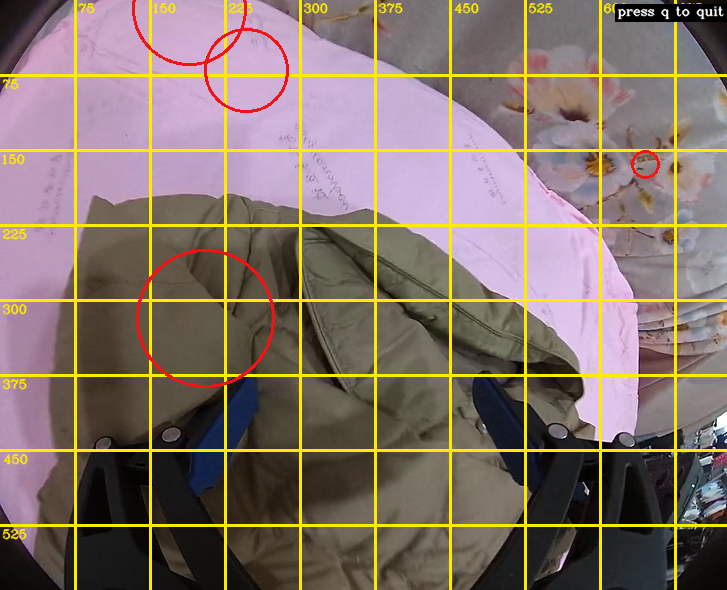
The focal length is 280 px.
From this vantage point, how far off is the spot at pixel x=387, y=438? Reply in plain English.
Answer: About 4.6 inches.
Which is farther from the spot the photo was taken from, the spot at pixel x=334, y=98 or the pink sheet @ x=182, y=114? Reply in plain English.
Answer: The more distant is the spot at pixel x=334, y=98.
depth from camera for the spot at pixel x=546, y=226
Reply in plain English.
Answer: The depth is 14.7 inches.
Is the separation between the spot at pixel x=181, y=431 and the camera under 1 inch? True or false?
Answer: false
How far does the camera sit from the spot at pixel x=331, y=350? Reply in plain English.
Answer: Somewhere near 5.1 inches.
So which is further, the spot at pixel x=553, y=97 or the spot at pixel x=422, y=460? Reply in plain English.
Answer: Looks like the spot at pixel x=553, y=97.
